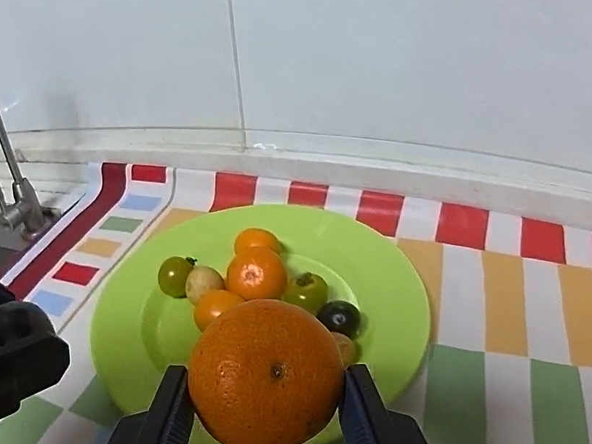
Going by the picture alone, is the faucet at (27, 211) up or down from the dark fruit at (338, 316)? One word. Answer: Up
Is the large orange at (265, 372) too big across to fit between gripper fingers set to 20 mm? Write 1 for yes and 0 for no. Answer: 1
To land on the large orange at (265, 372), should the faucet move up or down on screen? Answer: Down
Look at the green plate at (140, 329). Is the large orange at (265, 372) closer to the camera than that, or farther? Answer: Closer
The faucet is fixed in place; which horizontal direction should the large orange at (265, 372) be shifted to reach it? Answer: Left
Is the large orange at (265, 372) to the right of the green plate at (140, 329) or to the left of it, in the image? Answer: Right
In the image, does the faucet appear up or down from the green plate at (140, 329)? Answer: Up
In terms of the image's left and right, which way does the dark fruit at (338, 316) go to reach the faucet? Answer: Left
